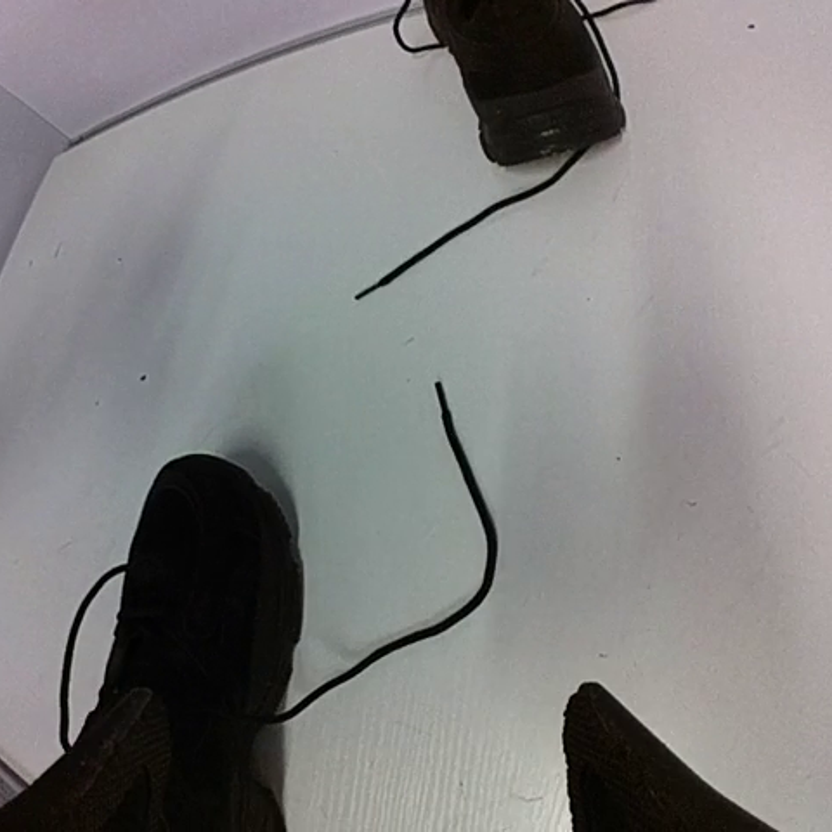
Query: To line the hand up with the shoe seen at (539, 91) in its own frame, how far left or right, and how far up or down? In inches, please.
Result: 3.6 inches to the right, 4.7 inches up
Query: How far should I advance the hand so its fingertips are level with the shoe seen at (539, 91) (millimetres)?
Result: 264 millimetres
